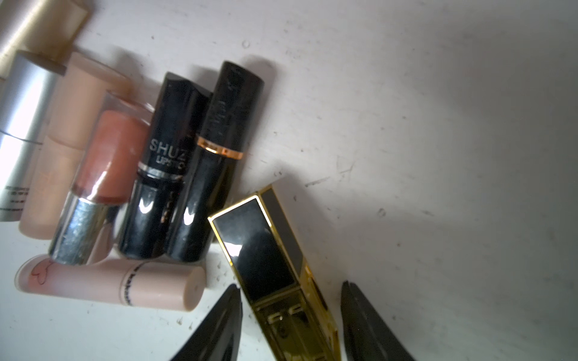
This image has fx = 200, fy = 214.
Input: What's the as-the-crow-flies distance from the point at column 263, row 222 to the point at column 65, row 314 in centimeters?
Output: 14.2 centimetres
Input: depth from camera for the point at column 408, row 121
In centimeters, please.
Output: 8.6 centimetres
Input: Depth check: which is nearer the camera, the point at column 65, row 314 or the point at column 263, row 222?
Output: The point at column 263, row 222
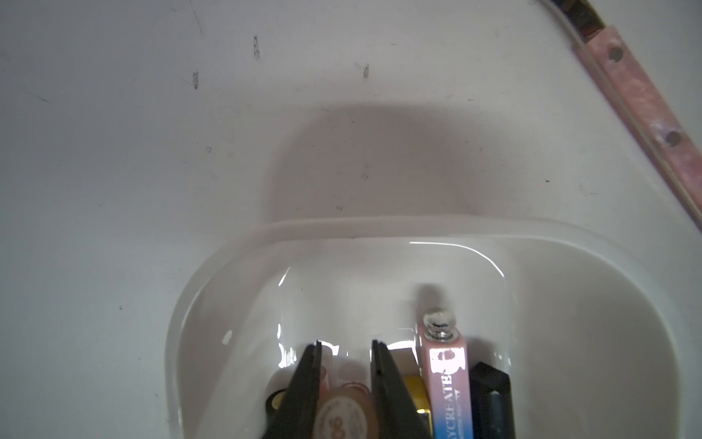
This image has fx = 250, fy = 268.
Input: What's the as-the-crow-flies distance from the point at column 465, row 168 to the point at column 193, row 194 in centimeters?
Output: 15.7 centimetres
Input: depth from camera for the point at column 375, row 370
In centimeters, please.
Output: 8.3 centimetres
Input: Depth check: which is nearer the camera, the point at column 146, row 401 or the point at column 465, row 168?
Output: The point at column 465, row 168
